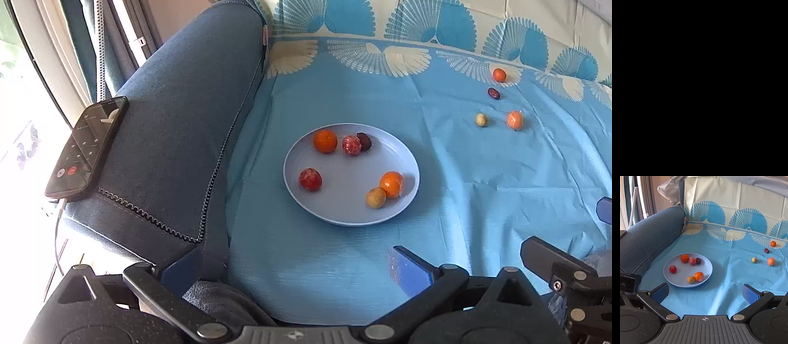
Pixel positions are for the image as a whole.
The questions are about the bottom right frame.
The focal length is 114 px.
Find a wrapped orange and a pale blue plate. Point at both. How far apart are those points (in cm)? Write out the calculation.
Wrapped orange: at (771, 261), depth ~ 47.3 cm
Pale blue plate: at (670, 277), depth ~ 42.5 cm
Difference across the image ~ 45.2 cm
Depth difference = 47.3 - 42.5 = 4.8 cm
Total distance = sqrt(difference across the image**2 + depth difference**2) = sqrt(45.2**2 + 4.8**2) = 45.5 cm
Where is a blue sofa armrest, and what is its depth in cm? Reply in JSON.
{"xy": [649, 235], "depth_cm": 47.7}
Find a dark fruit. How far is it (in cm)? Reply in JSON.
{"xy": [767, 250], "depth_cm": 55.8}
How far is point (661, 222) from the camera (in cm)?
56.8
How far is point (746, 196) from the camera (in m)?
0.63
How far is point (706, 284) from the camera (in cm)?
41.3
